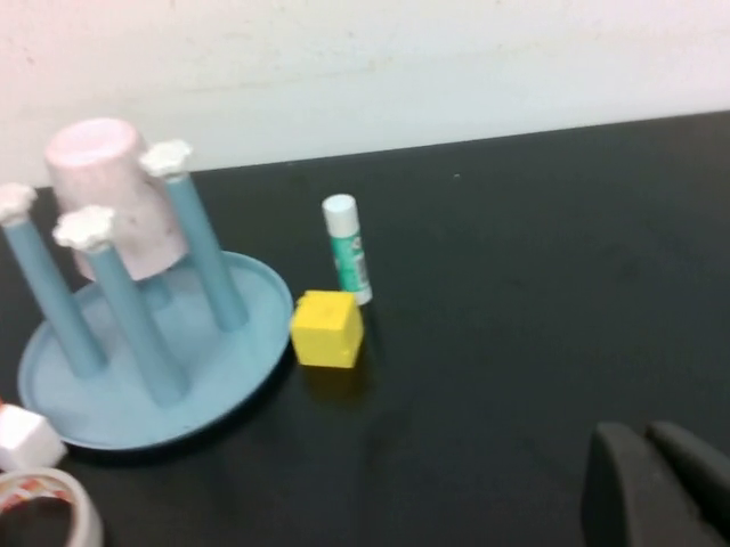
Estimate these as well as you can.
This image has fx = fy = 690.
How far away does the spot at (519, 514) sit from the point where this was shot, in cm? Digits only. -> 29.3
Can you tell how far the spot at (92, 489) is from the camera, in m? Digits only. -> 0.334
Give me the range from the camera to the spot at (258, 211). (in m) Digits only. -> 0.489
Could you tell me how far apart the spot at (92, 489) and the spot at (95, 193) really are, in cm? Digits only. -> 14.5
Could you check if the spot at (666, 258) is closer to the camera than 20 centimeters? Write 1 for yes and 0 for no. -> 0
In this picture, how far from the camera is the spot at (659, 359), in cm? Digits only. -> 34.3
